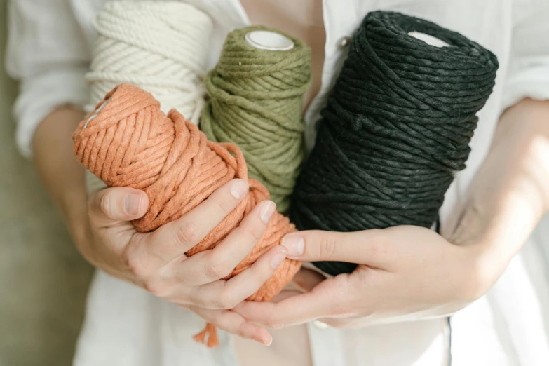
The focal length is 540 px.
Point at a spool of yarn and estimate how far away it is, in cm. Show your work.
Position in the image: (174, 174)
Edges: (96, 107), (292, 275)
Size in pixels = √((292 - 96)² + (275 - 107)²) = 258 px
Real size ≈ 17.1 cm
Depth = focal length · real size / size in pixels = 540 · 17.1 / 258 = 35.8 cm
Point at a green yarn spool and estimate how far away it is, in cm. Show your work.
Position in the image: (261, 108)
Edges: (247, 28), (279, 210)
Size in pixels = √((279 - 247)² + (210 - 28)²) = 185 px
Real size ≈ 14.1 cm
Depth = focal length · real size / size in pixels = 540 · 14.1 / 185 = 41.2 cm
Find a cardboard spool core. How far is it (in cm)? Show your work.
Position in the image: (268, 41)
Edges: (244, 36), (293, 45)
Size in pixels = √((293 - 244)² + (45 - 36)²) = 50 px
Real size ≈ 3.8 cm
Depth = focal length · real size / size in pixels = 540 · 3.8 / 50 = 41.0 cm
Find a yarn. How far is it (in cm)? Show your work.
Position in the image: (393, 129)
Edges: (315, 263), (448, 30)
Size in pixels = √((448 - 315)² + (263 - 30)²) = 268 px
Real size ≈ 19.8 cm
Depth = focal length · real size / size in pixels = 540 · 19.8 / 268 = 39.9 cm
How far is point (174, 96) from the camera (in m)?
0.432
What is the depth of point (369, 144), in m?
0.397
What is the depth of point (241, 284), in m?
0.380
